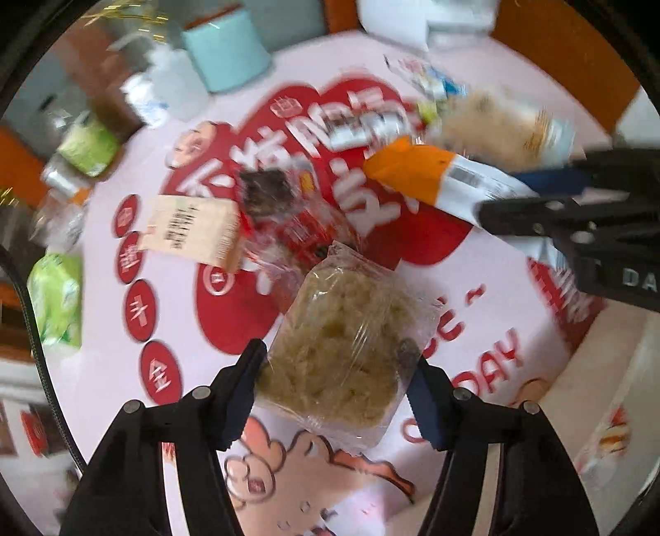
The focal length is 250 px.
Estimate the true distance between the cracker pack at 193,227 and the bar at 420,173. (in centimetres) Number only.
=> 18.0
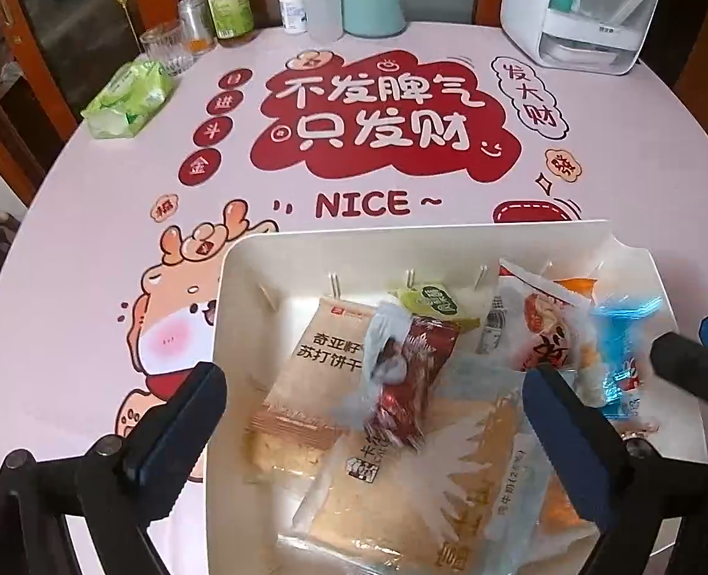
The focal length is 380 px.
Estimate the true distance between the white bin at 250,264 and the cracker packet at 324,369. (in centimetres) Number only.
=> 8.8
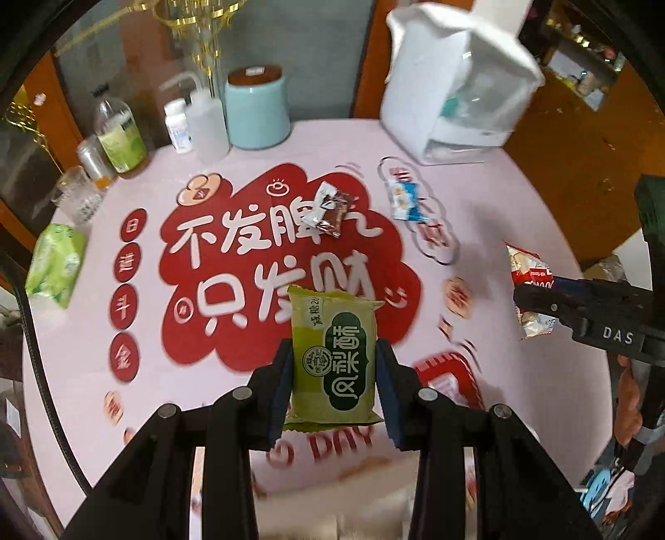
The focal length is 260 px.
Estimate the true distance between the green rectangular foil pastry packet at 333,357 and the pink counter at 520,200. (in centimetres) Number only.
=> 56.3
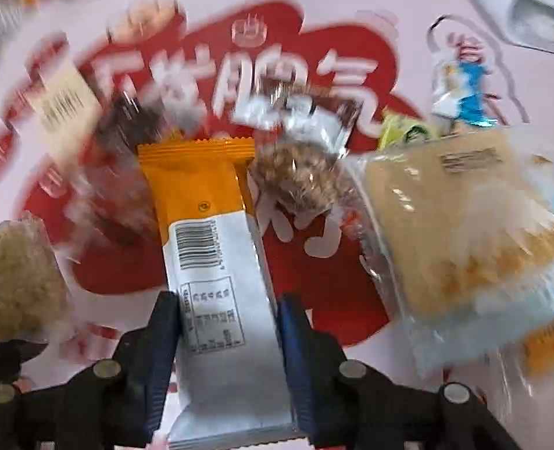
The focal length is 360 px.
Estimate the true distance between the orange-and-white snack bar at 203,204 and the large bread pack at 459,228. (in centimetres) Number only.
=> 12.3
